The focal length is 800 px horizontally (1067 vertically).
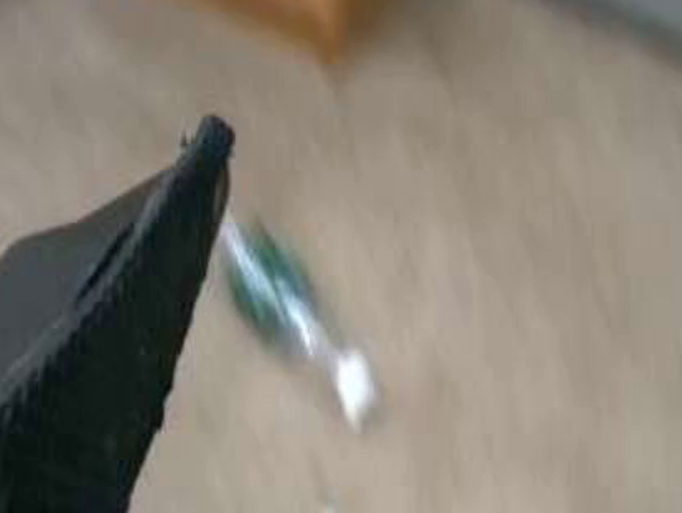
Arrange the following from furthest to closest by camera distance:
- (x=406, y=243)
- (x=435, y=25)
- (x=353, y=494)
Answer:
1. (x=435, y=25)
2. (x=406, y=243)
3. (x=353, y=494)

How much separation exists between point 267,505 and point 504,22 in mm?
633

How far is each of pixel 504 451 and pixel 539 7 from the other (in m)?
0.582

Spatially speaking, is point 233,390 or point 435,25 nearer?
point 233,390

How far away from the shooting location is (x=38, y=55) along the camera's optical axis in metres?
0.968

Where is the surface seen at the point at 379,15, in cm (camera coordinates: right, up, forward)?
(5.3, 23.9, 105.9)

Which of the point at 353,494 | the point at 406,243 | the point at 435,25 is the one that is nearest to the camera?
the point at 353,494

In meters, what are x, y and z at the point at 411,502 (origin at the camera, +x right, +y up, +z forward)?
(0.059, -0.149, 0.666)

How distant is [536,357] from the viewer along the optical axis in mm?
756

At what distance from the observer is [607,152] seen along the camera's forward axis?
0.933 m

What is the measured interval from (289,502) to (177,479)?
0.284 feet

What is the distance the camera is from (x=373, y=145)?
0.914 meters

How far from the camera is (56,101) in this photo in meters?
0.928

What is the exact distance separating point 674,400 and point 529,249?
19.2 centimetres

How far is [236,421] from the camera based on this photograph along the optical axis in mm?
705

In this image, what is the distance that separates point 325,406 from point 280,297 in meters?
0.080

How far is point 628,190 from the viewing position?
902 mm

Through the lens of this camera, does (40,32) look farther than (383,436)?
Yes

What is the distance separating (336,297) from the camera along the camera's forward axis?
0.786 metres

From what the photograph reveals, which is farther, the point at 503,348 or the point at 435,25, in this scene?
the point at 435,25

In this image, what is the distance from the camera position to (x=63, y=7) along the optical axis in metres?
1.022

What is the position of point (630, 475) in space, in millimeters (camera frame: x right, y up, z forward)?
(255, -147, 685)

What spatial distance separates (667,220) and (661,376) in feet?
0.610
